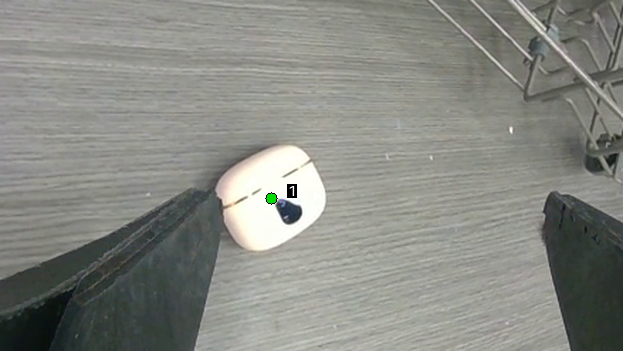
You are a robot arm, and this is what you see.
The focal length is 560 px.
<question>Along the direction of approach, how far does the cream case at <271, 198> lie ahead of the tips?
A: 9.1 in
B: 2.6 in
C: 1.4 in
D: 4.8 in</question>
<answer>B</answer>
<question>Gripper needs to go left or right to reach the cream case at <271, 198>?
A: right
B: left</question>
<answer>B</answer>
